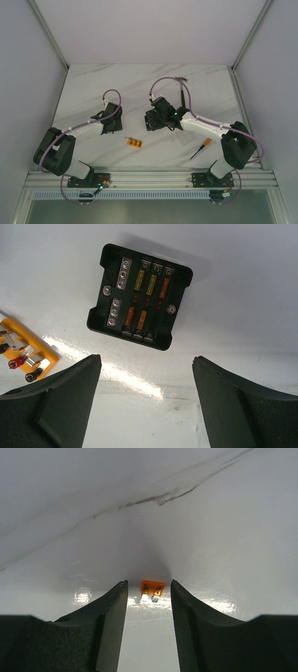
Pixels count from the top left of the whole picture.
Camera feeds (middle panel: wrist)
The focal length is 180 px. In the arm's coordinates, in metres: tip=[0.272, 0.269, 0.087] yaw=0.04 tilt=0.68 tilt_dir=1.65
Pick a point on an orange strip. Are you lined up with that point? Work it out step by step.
Orange strip: pixel (23, 352)
Spot straight below the gripper: (146, 345)
Offset right in the image ≈ -0.149 m
Offset up in the image ≈ -0.014 m
Image right, in the arm's axes = (cos(yaw), sin(yaw)) = (cos(0.04), sin(0.04)) = (0.999, 0.040)
Image up, in the arm's axes = (-sin(yaw), cos(yaw)) = (-0.040, 0.999)
Move = offset right × image right + offset up × image up = -0.149 × (0.999, 0.040) + (-0.014) × (-0.040, 0.999) = (-0.148, -0.020) m
Goal = tip + move = (0.272, 0.269) + (-0.148, -0.020) = (0.124, 0.249) m
Length of the move = √((-0.148)² + (-0.020)²) = 0.149 m
Lined up (within 0.02 m)? 0.149 ≥ 0.02, so no
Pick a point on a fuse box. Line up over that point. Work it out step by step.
Fuse box: pixel (139, 296)
Spot straight below the gripper: (146, 345)
Offset right in the image ≈ -0.006 m
Offset up in the image ≈ 0.050 m
Image right, in the arm's axes = (cos(yaw), sin(yaw)) = (cos(0.04), sin(0.04)) = (0.999, 0.040)
Image up, in the arm's axes = (-sin(yaw), cos(yaw)) = (-0.040, 0.999)
Move = offset right × image right + offset up × image up = -0.006 × (0.999, 0.040) + 0.050 × (-0.040, 0.999) = (-0.008, 0.050) m
Goal = tip + move = (0.272, 0.269) + (-0.008, 0.050) = (0.264, 0.319) m
Length of the move = √((-0.008)² + 0.050²) = 0.051 m
Already lined up (within 0.02 m)? 0.051 ≥ 0.02, so no
